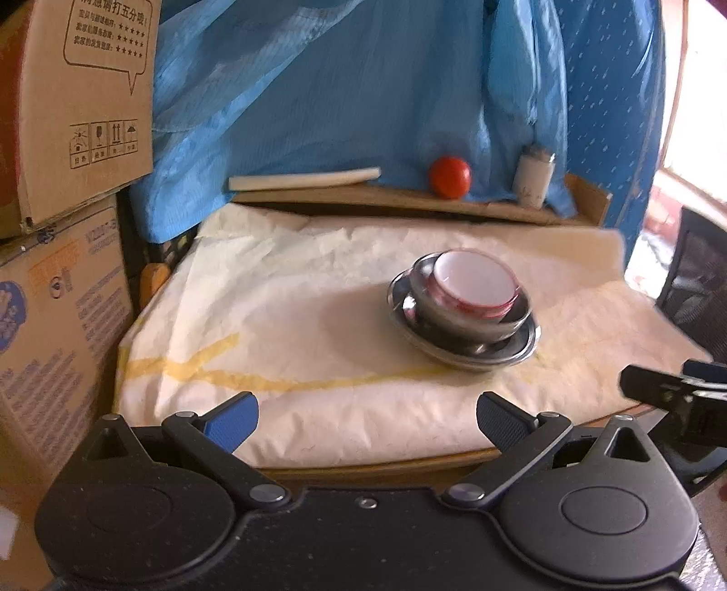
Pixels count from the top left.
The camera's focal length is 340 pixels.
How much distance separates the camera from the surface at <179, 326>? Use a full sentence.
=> The distance between the camera and the surface at <179, 326> comes out to 28cm.
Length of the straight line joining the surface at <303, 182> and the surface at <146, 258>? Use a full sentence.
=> As the crow flies, the surface at <303, 182> to the surface at <146, 258> is 25cm.
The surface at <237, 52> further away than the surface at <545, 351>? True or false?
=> false
